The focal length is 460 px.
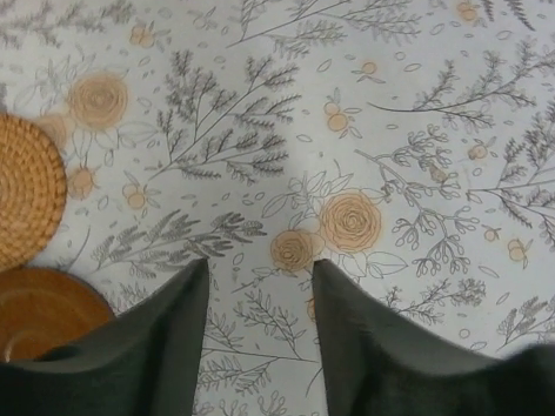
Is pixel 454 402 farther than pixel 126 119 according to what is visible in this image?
No

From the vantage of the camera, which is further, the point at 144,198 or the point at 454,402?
the point at 144,198

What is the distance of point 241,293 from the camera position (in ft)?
0.941

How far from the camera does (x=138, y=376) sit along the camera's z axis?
0.215ft

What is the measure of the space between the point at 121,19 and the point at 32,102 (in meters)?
0.081

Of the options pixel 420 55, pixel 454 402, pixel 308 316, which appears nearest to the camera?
pixel 454 402

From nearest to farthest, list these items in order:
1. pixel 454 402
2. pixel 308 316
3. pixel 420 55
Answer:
1. pixel 454 402
2. pixel 308 316
3. pixel 420 55

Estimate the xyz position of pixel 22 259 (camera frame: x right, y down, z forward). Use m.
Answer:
(-0.160, 0.032, 0.281)

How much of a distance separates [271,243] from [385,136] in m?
0.101

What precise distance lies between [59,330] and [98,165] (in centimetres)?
10.6

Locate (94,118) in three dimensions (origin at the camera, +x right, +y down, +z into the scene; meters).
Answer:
(-0.120, -0.059, 0.296)

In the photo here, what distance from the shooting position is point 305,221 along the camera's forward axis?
0.963ft

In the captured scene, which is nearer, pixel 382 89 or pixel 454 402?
pixel 454 402

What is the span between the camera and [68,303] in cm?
27.2

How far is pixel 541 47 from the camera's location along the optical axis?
1.025ft

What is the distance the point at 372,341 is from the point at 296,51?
0.849ft

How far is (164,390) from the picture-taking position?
3.16 inches

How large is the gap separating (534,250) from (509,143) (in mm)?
71

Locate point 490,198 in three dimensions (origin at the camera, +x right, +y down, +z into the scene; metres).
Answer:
(0.137, -0.006, 0.299)

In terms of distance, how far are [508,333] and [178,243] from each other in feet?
0.704

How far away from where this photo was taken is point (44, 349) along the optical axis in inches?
10.81

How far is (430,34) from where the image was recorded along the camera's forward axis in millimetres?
311

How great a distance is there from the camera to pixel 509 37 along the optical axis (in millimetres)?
312
